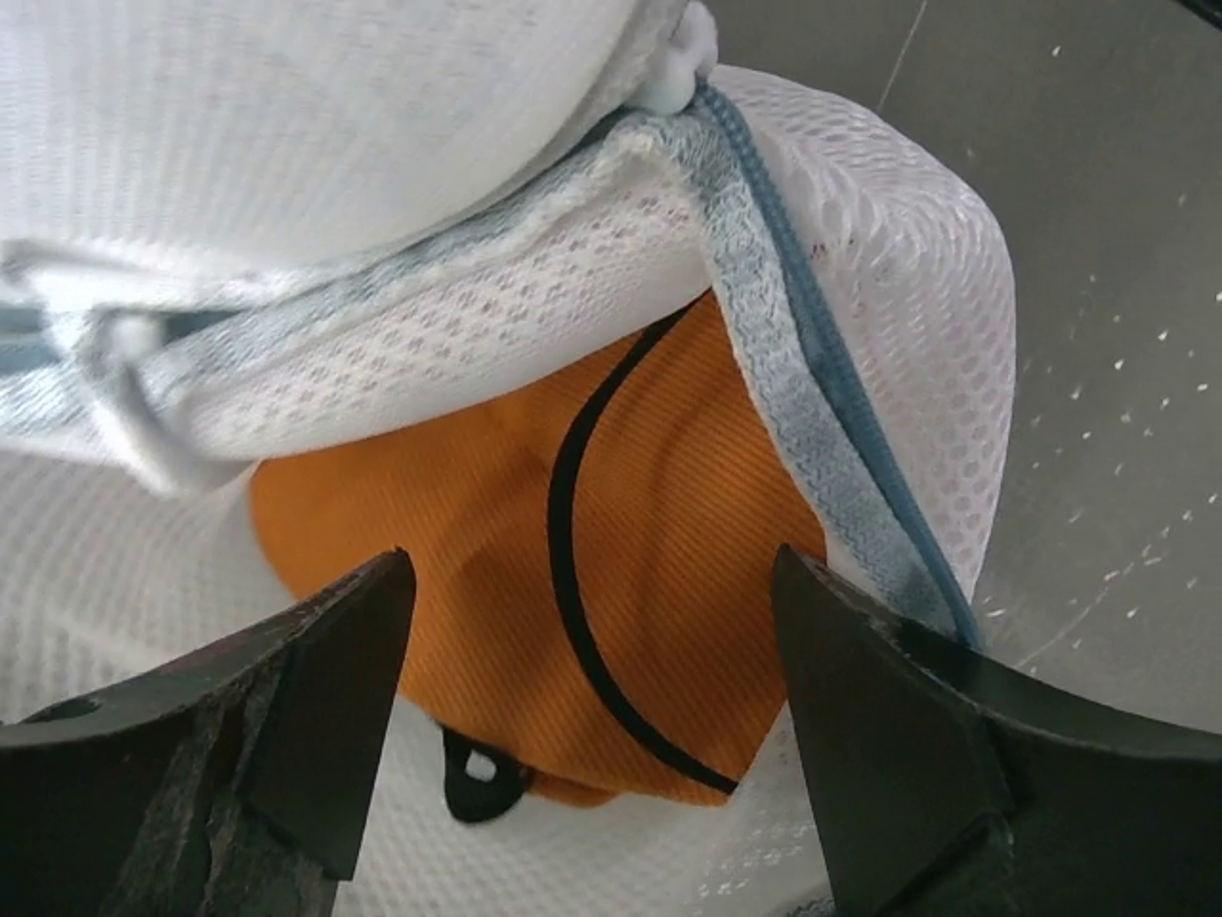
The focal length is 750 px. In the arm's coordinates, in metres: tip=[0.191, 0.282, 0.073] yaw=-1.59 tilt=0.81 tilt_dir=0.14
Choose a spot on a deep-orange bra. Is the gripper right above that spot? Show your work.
Deep-orange bra: at (573, 612)
Spot straight below the gripper: (613, 541)
Error right in the image ≈ -0.010 m
Error up in the image ≈ -0.017 m
Image right, in the arm's axes = (cos(yaw), sin(yaw)) = (cos(-1.59), sin(-1.59)) = (-0.019, -1.000)
Image up, in the arm's axes = (-sin(yaw), cos(yaw)) = (1.000, -0.019)
Move = error right × image right + error up × image up = -0.010 × (-0.019, -1.000) + (-0.017) × (1.000, -0.019) = (-0.017, 0.010) m
Target = tip + move = (0.191, 0.282) + (-0.017, 0.010) = (0.174, 0.292) m
Length of the move = √((-0.017)² + 0.010²) = 0.01972 m
Lined up (within 0.02 m)? 0.01972 < 0.02, so yes
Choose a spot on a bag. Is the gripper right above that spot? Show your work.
Bag: at (900, 381)
Spot straight below the gripper: (613, 541)
Error right in the image ≈ 0.051 m
Error up in the image ≈ 0.036 m
Image right, in the arm's axes = (cos(yaw), sin(yaw)) = (cos(-1.59), sin(-1.59)) = (-0.019, -1.000)
Image up, in the arm's axes = (-sin(yaw), cos(yaw)) = (1.000, -0.019)
Move = error right × image right + error up × image up = 0.051 × (-0.019, -1.000) + 0.036 × (1.000, -0.019) = (0.035, -0.052) m
Target = tip + move = (0.191, 0.282) + (0.035, -0.052) = (0.226, 0.230) m
Length of the move = √(0.035² + (-0.052)²) = 0.063 m
Lined up (within 0.02 m)? 0.063 ≥ 0.02, so no
